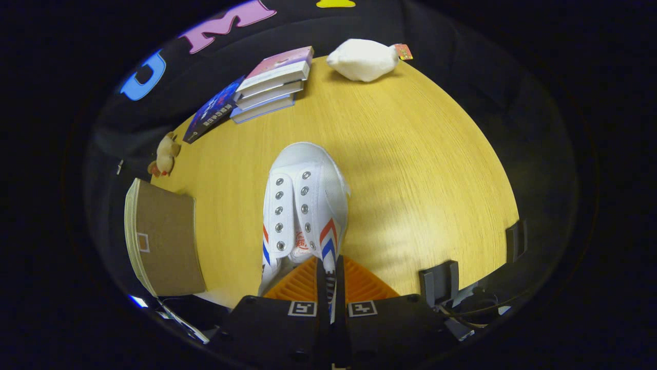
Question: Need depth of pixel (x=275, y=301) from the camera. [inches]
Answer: 2.6 in

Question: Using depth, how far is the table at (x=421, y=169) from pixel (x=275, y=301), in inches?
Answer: 9.8 in

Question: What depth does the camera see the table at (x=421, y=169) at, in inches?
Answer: 8.9 in

